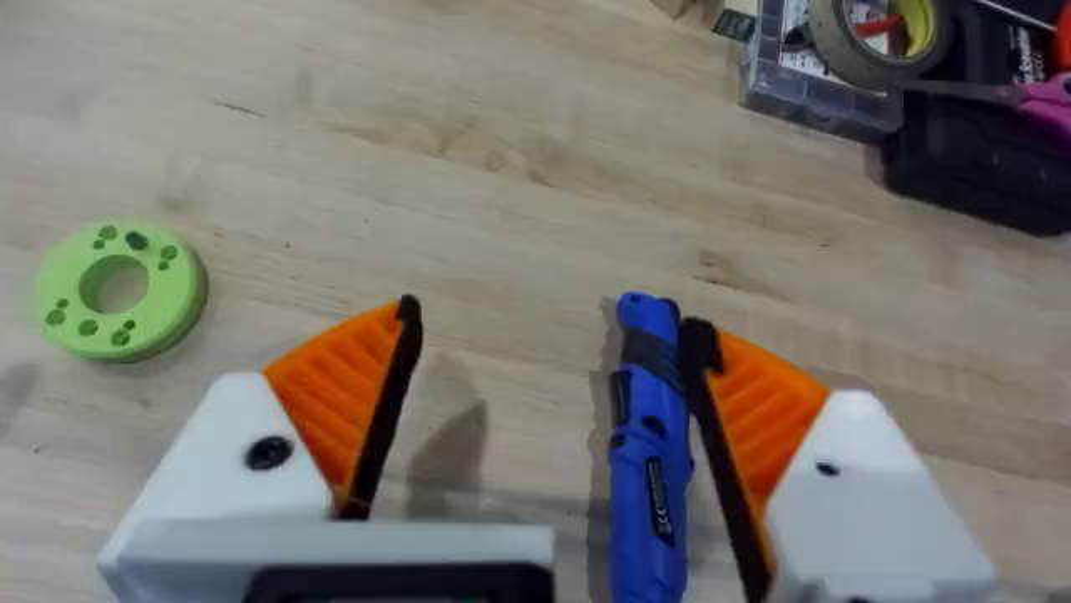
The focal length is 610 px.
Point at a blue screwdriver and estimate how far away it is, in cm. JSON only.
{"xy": [648, 441], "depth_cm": 36.9}
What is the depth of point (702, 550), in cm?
39.1
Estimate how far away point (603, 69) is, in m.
0.50
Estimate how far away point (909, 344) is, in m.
0.47
